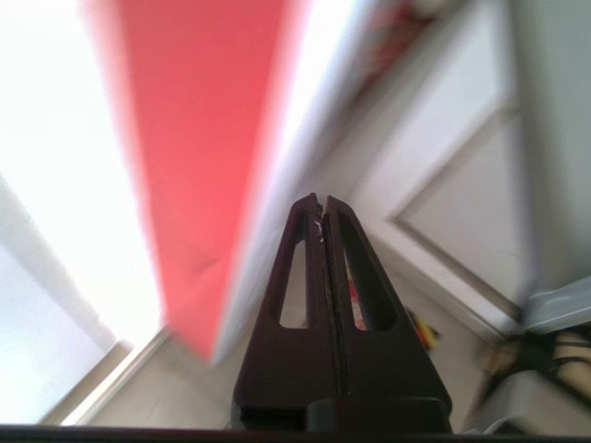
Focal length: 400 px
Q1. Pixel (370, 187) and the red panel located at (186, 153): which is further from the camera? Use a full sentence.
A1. Of pixel (370, 187) and the red panel located at (186, 153), the camera is farther from pixel (370, 187).

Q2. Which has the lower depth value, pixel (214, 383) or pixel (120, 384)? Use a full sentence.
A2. When pixel (214, 383) and pixel (120, 384) are compared by distance to the camera, the closer is pixel (120, 384).

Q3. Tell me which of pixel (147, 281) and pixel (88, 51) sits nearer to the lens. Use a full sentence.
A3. Looking at pixel (147, 281) and pixel (88, 51), what sits nearer the lens is pixel (88, 51).

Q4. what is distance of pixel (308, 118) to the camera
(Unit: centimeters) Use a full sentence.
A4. Pixel (308, 118) has a depth from the camera of 25 cm.

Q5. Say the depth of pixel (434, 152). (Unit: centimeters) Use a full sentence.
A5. The camera sees pixel (434, 152) at a depth of 101 cm.

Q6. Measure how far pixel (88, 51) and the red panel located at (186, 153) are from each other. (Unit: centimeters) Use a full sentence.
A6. The direct distance between pixel (88, 51) and the red panel located at (186, 153) works out to 11 cm.

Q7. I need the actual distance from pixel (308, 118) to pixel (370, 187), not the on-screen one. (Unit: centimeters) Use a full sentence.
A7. The direct distance between pixel (308, 118) and pixel (370, 187) works out to 99 cm.

